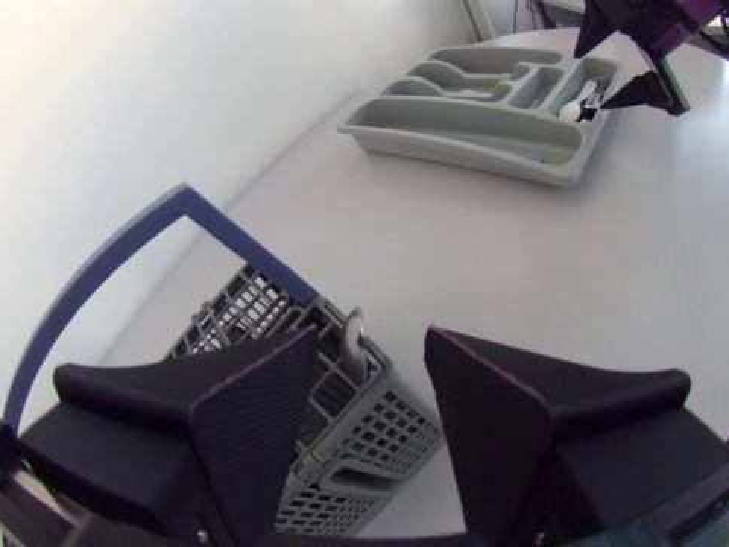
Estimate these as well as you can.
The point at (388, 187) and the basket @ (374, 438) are 33.7 cm apart.
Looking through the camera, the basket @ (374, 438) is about 14.7 cm away.
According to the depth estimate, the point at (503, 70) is 47.4 cm from the camera.
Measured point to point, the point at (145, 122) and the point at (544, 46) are 78.1 cm apart.
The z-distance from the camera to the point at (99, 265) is 10.6 cm.
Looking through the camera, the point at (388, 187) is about 42.8 cm away.
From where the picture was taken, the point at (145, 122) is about 49.0 cm away.
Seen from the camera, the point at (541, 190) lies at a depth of 30.4 cm.
